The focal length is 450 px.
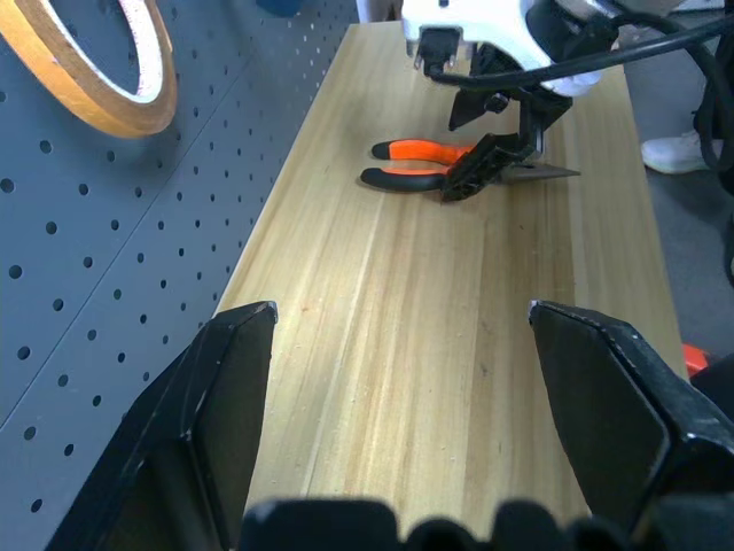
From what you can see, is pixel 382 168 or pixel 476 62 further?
pixel 382 168

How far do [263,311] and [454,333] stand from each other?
0.202 metres

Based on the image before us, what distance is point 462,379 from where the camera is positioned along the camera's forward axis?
266 millimetres

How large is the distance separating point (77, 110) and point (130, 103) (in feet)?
0.073

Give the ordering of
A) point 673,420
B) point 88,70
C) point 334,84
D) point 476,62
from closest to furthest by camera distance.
point 673,420, point 88,70, point 476,62, point 334,84

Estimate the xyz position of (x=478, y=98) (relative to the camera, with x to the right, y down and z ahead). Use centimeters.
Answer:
(7.0, -11.2, 27.9)

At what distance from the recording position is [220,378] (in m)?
0.071

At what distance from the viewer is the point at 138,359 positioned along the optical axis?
0.259 m

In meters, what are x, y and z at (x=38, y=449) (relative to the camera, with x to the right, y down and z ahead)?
(-0.150, 0.078, 0.204)

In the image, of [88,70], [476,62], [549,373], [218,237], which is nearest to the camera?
[549,373]

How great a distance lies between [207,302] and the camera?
319 mm

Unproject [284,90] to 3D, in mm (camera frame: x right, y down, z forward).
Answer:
(-74, -170, 406)

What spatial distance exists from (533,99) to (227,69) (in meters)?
0.208

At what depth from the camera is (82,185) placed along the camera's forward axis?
0.213m

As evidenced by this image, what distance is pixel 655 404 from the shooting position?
0.064 m

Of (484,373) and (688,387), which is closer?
(688,387)

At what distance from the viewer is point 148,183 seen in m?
0.253

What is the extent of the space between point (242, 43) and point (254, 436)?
0.328 meters

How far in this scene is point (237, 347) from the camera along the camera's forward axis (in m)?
0.079

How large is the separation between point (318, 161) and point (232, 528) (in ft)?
1.198

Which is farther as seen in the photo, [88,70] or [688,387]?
[88,70]

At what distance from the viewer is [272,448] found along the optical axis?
0.263 m

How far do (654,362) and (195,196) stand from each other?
0.283 meters
